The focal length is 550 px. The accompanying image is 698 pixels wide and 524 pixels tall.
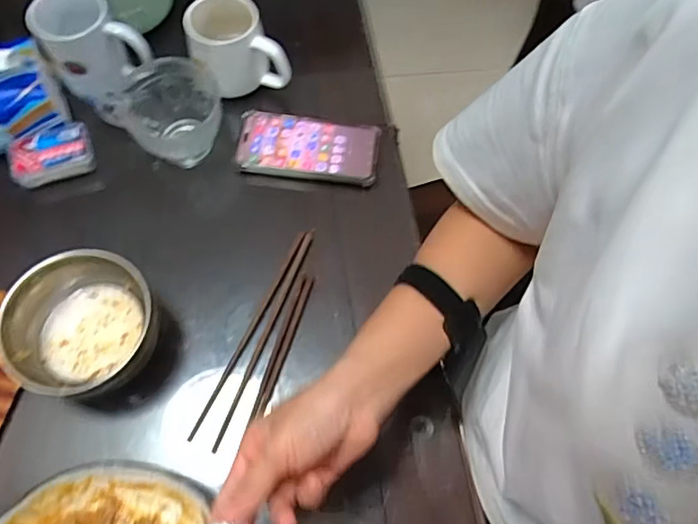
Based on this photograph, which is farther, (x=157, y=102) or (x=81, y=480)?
(x=157, y=102)

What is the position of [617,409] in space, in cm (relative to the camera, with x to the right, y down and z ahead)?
(12.6, 6.9, 25.7)

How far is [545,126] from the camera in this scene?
304 mm

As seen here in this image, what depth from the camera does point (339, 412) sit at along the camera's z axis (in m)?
0.369

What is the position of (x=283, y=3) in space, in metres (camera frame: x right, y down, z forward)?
(-0.104, -0.409, 0.865)

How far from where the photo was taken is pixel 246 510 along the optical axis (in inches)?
14.42

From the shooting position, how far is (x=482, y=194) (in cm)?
39.3

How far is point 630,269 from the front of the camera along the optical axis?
9.73 inches

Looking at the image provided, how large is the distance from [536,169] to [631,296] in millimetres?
114

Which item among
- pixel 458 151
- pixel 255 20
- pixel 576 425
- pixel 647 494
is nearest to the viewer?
pixel 647 494

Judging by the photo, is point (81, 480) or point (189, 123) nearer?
point (81, 480)

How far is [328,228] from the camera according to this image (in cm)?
65.5

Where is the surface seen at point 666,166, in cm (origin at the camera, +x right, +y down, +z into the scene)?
(13.1, -3.9, 22.6)

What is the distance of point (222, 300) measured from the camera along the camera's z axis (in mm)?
582

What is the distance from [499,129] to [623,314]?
0.142 meters

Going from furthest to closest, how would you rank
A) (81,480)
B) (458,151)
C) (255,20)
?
1. (255,20)
2. (81,480)
3. (458,151)

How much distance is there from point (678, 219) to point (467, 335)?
0.211m

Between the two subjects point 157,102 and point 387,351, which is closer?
point 387,351

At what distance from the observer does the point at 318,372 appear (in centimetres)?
56.8

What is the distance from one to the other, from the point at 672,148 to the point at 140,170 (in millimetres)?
631

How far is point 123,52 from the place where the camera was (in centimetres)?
64.4

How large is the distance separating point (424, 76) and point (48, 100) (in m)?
1.368

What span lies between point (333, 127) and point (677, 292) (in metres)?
0.496
